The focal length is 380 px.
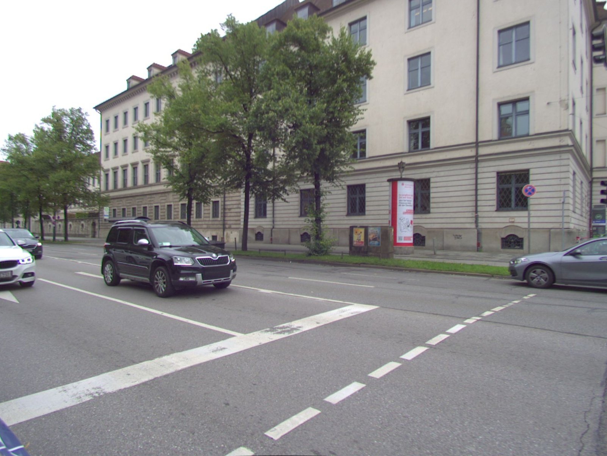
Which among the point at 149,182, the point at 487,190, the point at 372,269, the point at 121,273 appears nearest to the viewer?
the point at 121,273

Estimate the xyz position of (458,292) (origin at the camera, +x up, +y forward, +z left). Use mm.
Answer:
(-1576, 9727, -3891)

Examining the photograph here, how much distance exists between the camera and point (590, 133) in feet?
106

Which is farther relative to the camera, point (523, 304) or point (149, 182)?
point (149, 182)

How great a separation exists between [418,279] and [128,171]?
49237 millimetres

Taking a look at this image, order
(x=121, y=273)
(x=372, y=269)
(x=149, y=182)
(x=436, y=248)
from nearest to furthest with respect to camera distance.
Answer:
(x=121, y=273) < (x=372, y=269) < (x=436, y=248) < (x=149, y=182)

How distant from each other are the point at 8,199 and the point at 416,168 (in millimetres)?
55782

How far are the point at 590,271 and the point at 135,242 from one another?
11.5 meters

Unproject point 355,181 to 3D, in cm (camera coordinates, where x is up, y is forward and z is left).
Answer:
(336, 2871, -387)

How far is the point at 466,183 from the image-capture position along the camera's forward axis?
23728 mm

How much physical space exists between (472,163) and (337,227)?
10.5m

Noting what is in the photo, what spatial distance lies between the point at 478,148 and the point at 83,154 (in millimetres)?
40774

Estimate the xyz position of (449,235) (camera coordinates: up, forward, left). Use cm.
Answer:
(-49, 2413, -912)

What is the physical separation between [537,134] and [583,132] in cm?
890

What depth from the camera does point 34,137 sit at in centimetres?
4827

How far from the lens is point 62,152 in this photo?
40.1m

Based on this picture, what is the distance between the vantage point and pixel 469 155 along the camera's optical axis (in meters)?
23.7

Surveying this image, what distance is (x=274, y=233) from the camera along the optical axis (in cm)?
3361

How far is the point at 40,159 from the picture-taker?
128 ft

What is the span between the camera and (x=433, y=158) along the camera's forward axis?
82.2 feet

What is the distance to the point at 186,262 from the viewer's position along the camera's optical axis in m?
8.24

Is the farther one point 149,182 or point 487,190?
point 149,182

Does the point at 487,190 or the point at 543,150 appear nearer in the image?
the point at 543,150
